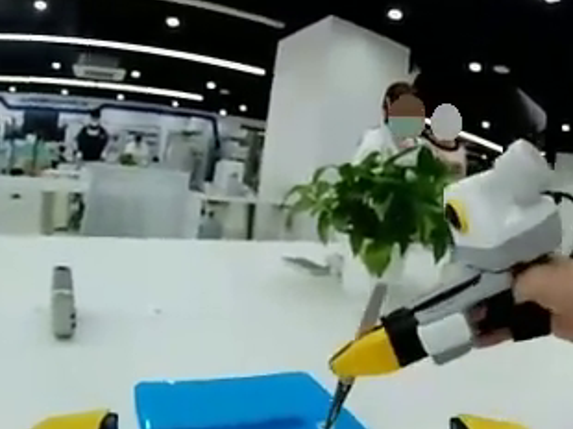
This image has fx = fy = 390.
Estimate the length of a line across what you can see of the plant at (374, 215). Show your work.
Real size ~ 21.4 cm
Edges: (360, 163), (388, 264)
Size in the image = sqrt((388 - 360)**2 + (264 - 163)**2) = 105 px
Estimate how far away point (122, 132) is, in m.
4.659
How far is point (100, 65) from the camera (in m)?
4.402
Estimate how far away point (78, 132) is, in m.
4.480
